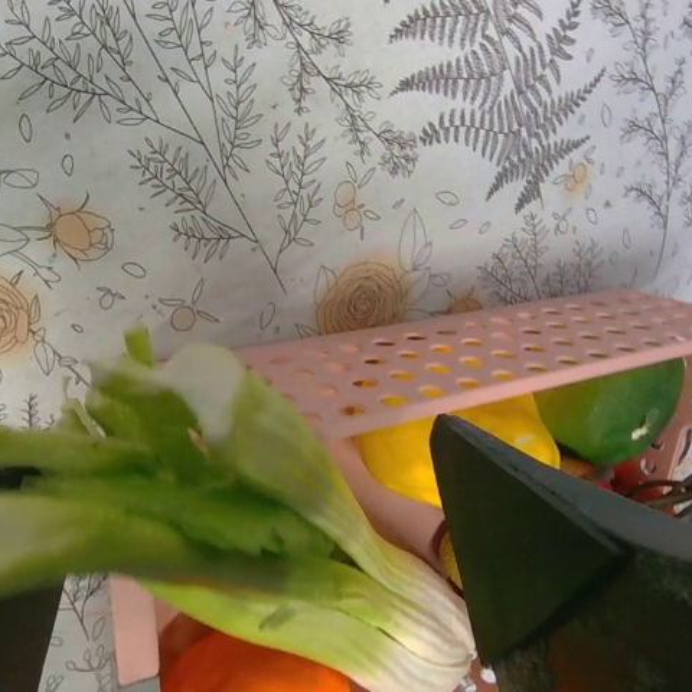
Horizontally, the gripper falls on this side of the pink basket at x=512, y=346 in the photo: left
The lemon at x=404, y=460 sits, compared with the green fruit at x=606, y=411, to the left in the photo.
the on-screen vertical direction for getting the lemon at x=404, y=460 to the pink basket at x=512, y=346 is up
